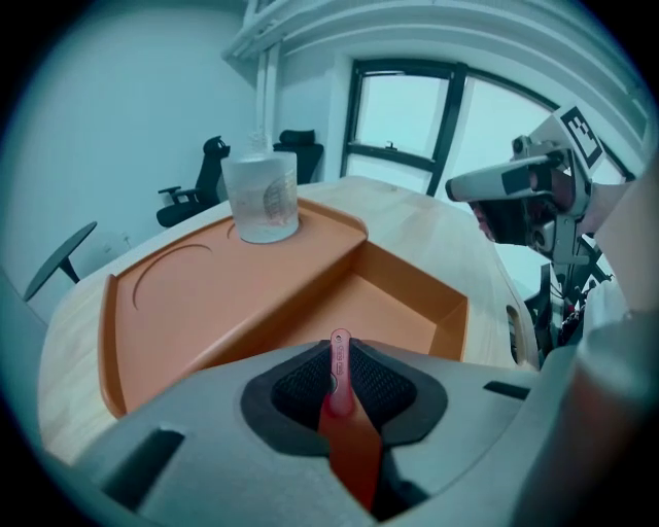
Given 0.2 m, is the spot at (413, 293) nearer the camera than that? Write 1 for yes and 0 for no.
1

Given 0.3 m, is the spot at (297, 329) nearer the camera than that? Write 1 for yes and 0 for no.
1

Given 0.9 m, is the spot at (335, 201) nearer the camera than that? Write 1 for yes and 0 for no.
1

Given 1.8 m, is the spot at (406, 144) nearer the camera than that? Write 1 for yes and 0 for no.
1

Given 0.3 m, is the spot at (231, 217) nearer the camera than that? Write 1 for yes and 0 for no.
1

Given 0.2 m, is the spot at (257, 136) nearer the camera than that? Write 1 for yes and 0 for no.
1

